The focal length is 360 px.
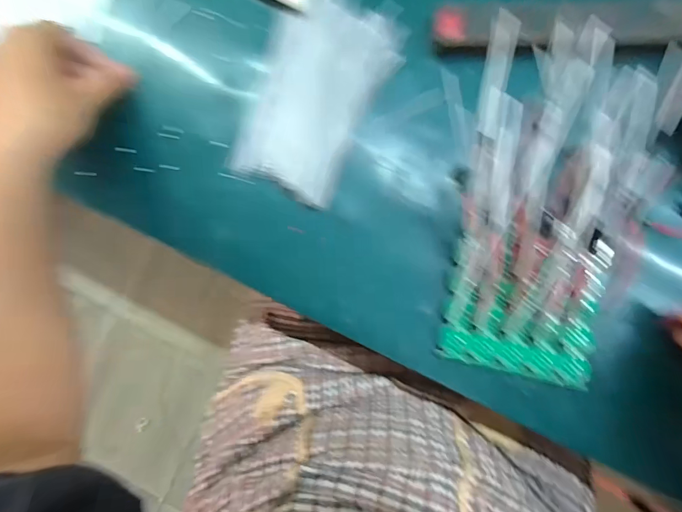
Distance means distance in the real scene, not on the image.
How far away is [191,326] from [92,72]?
0.67 meters

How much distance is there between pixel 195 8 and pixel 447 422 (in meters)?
0.44

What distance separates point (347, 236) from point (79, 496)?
232mm

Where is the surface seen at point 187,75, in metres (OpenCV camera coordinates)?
(-0.134, -0.158, 0.323)

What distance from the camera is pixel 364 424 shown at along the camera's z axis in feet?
1.06

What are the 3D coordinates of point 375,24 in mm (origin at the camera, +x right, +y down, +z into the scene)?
(28, -188, 296)

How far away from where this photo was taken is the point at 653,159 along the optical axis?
0.27m

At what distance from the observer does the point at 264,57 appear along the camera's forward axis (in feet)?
1.02

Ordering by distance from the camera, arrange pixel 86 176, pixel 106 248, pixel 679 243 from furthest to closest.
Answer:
pixel 106 248 → pixel 86 176 → pixel 679 243

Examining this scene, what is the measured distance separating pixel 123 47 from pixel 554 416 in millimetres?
478

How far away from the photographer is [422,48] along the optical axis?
0.964 feet

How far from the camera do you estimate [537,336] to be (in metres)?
0.27

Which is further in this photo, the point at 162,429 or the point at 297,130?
the point at 162,429

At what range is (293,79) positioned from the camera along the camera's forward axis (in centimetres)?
30.0

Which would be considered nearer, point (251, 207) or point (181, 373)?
point (251, 207)

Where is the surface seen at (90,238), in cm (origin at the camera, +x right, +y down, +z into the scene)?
(-64.3, -4.4, 94.3)

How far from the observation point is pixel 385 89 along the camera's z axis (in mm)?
291

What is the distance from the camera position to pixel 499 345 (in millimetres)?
271

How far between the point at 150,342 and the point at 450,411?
3.188 feet

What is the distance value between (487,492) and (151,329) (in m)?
1.02

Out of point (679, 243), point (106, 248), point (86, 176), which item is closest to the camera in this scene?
point (679, 243)

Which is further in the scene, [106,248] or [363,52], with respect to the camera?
[106,248]

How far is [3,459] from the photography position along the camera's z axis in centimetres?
23.2
